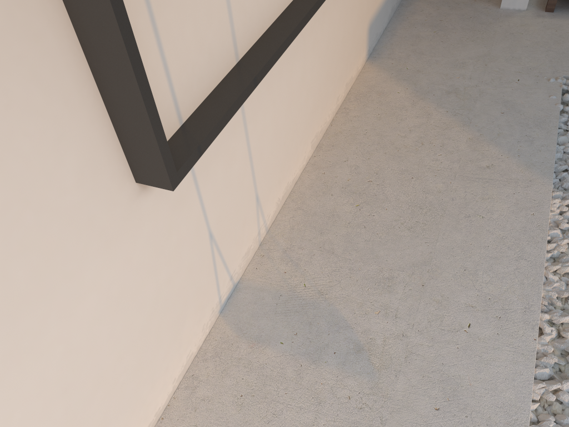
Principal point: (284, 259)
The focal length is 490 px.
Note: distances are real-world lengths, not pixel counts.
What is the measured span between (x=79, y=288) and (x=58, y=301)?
0.20 ft

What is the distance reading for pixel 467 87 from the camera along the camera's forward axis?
268cm

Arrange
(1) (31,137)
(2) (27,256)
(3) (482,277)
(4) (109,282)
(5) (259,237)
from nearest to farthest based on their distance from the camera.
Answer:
(1) (31,137)
(2) (27,256)
(4) (109,282)
(3) (482,277)
(5) (259,237)

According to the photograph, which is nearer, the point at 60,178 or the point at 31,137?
the point at 31,137

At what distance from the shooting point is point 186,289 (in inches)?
60.8

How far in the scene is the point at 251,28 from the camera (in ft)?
4.88

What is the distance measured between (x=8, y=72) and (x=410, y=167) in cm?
182

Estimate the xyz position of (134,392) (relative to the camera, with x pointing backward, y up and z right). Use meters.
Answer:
(-1.40, -0.38, -0.43)

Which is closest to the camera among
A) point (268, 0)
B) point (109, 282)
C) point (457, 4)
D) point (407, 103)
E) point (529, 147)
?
point (109, 282)

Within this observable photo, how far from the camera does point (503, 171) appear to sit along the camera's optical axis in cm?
222

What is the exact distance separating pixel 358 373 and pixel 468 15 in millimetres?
2739

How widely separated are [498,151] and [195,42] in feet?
5.37

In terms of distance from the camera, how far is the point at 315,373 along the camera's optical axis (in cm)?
164

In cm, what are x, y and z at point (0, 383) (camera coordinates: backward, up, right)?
(-94, -24, -54)

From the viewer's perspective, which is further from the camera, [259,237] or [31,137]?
[259,237]

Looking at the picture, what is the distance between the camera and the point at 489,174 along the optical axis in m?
2.21

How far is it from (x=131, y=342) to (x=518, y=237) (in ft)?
4.99

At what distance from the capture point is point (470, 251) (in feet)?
6.33

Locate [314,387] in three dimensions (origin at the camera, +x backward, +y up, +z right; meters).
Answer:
(-1.61, -0.42, 0.10)

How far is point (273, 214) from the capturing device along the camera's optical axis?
6.91 feet

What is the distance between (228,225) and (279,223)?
44cm

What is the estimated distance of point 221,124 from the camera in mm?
1282

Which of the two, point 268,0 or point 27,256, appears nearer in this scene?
point 27,256
